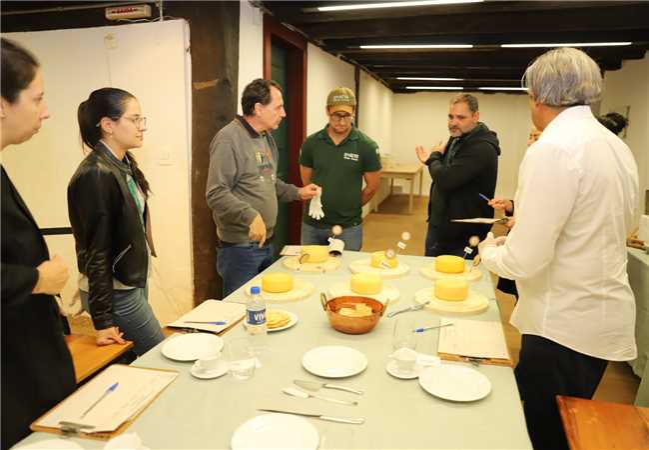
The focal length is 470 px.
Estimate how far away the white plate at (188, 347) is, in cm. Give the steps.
Endpoints: (160, 347), (222, 347)
True span ≈ 18.1 cm
Apparent span = 222 − 160 = 62 px
Distance = focal length × true span / apparent span = 470 × 18.1 / 62 = 137.2 cm
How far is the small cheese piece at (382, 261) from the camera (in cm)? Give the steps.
Endpoints: (370, 260), (398, 261)
True span ≈ 12.8 cm
Apparent span = √((398 − 370)² + (261 − 260)²) = 28 px
Distance = focal length × true span / apparent span = 470 × 12.8 / 28 = 214.9 cm
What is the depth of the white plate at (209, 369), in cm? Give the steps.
Endpoints: (190, 370), (228, 368)
True span ≈ 10.0 cm
Apparent span = √((228 − 190)² + (370 − 368)²) = 38 px
Distance = focal length × true span / apparent span = 470 × 10.0 / 38 = 123.7 cm
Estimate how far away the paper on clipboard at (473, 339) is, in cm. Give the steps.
Endpoints: (438, 336), (506, 341)
True span ≈ 21.2 cm
Apparent span = √((506 − 438)² + (341 − 336)²) = 68 px
Distance = focal length × true span / apparent span = 470 × 21.2 / 68 = 146.5 cm
